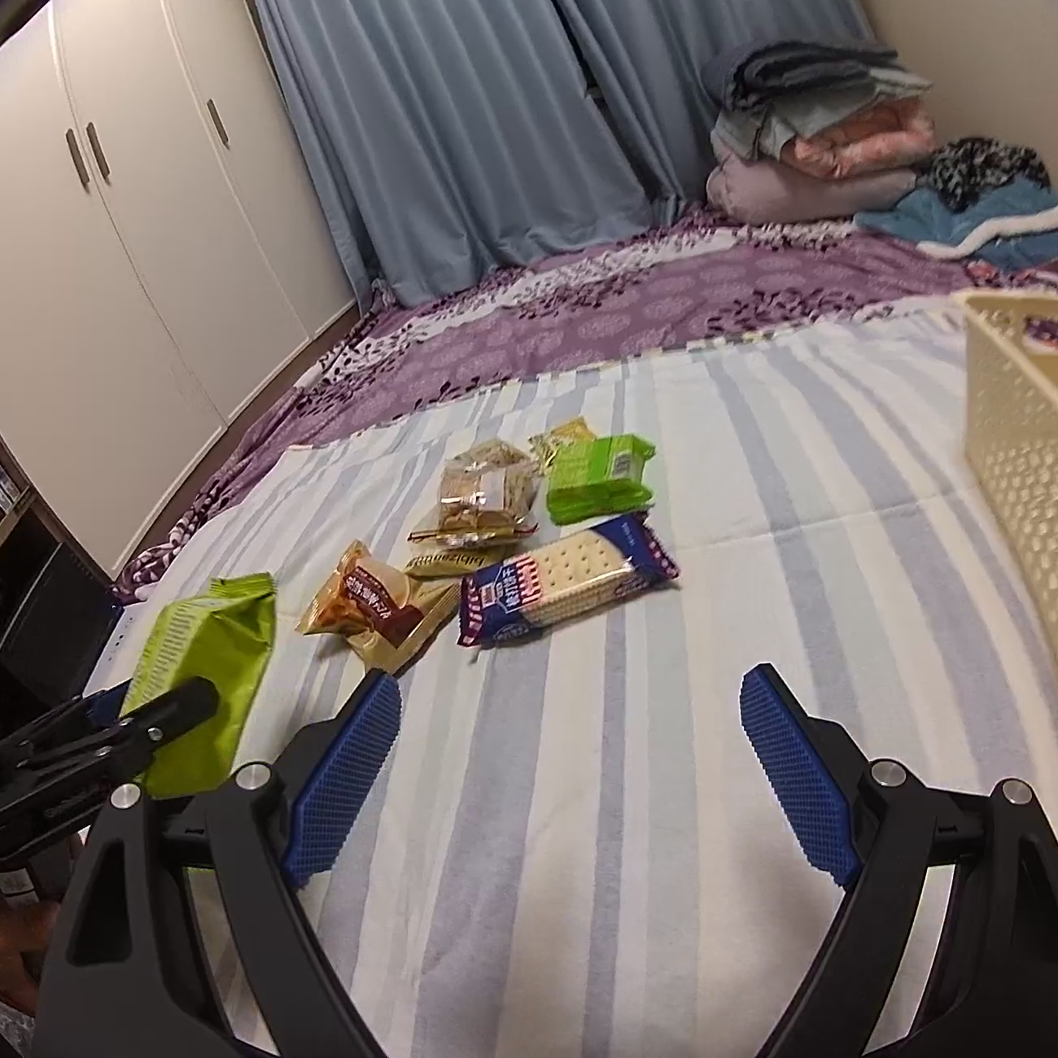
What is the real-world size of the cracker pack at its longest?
0.120 meters.
